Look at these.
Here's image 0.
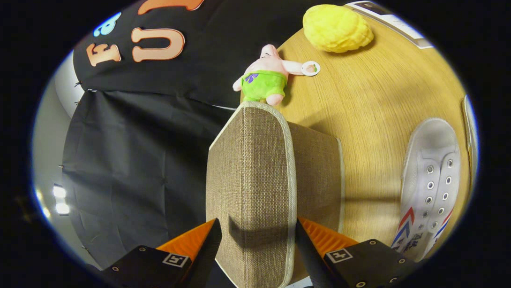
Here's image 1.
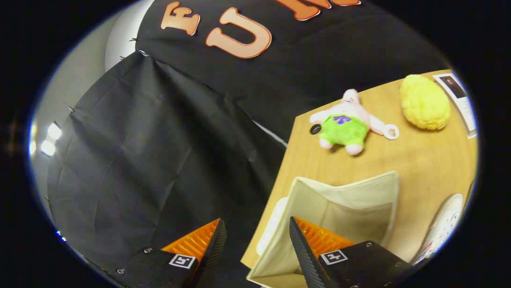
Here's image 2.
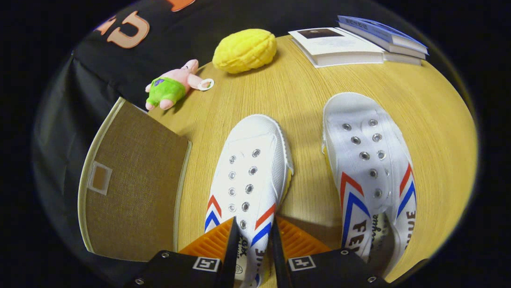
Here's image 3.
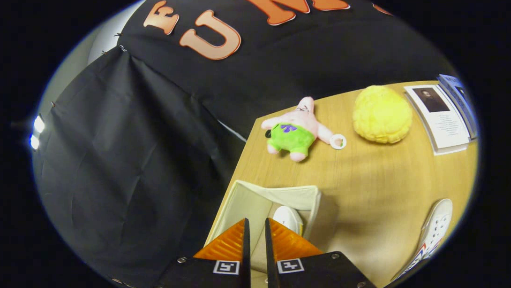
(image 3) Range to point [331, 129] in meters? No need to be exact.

~0.48 m

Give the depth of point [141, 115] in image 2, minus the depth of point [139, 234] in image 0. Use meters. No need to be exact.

-0.40 m

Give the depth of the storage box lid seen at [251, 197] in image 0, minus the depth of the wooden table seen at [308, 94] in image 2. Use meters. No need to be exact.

-0.11 m

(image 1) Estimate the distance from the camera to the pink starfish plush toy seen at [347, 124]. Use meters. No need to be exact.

~0.35 m

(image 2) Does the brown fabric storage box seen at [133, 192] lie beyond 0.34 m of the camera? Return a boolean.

false

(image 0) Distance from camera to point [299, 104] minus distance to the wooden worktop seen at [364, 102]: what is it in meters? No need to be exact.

~0.16 m

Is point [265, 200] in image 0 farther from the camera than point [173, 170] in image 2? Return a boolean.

false

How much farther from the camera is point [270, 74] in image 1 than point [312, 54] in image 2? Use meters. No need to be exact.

0.52 m

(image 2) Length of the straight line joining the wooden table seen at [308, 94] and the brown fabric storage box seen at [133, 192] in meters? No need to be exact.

~0.31 m

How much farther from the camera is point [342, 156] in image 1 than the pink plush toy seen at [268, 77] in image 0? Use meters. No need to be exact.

0.06 m

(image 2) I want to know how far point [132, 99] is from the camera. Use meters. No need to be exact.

~0.83 m

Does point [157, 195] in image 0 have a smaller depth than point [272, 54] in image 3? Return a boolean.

false

